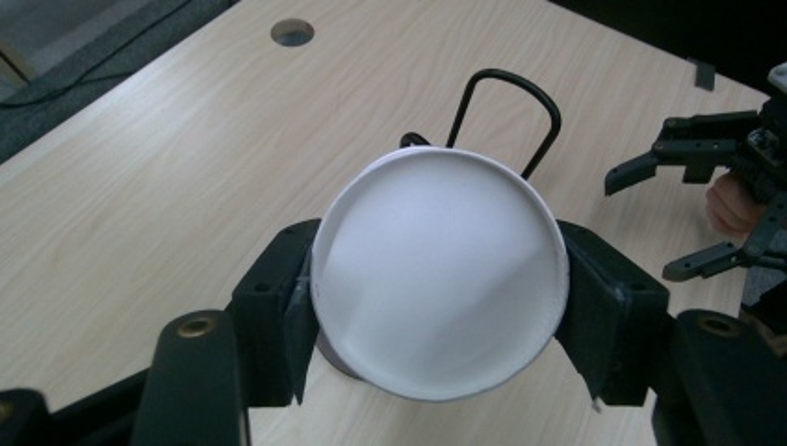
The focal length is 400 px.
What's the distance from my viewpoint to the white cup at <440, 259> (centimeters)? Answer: 8.5 centimeters
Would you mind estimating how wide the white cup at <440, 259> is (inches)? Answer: 2.1 inches
